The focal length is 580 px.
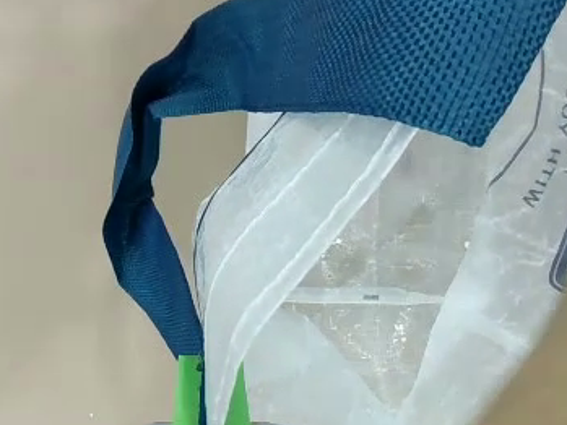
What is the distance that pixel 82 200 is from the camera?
1.169 ft

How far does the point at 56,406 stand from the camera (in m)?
0.387

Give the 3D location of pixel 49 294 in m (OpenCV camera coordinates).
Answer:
(-0.155, 0.054, 0.366)

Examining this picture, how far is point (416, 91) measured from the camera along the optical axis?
99 millimetres

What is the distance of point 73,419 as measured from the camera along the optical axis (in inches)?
15.46

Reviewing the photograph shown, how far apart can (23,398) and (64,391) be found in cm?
3.2

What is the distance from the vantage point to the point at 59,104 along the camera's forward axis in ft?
1.108

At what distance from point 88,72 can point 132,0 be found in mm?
51

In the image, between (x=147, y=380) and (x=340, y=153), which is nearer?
(x=340, y=153)

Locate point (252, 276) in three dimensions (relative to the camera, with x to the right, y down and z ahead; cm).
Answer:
(-0.6, 1.3, 11.9)

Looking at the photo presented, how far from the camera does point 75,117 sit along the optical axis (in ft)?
1.123

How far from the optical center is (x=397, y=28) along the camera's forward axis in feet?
0.325

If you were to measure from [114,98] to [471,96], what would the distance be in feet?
0.943

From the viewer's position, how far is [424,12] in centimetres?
9.6

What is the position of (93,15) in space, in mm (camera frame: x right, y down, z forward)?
(-113, -121, 329)

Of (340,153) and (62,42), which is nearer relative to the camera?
(340,153)

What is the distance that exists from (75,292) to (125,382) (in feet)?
0.253

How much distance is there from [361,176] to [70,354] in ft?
1.071

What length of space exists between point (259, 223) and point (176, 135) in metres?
0.249

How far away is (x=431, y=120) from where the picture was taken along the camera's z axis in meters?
0.100
